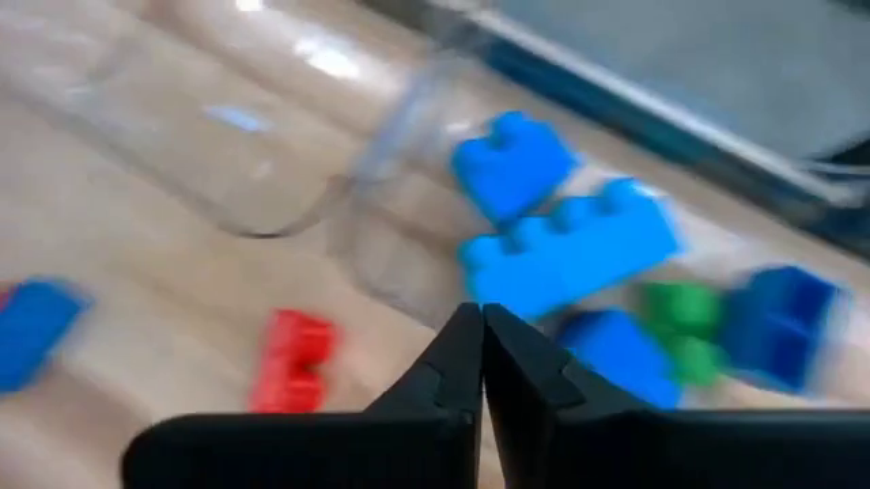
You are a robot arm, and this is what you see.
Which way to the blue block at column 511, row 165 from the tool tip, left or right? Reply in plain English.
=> To reach the blue block at column 511, row 165, the hand has to go right.
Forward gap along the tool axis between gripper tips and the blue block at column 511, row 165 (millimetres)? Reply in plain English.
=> Along the tool axis, the blue block at column 511, row 165 sits beyond the tool tip by 180 mm.
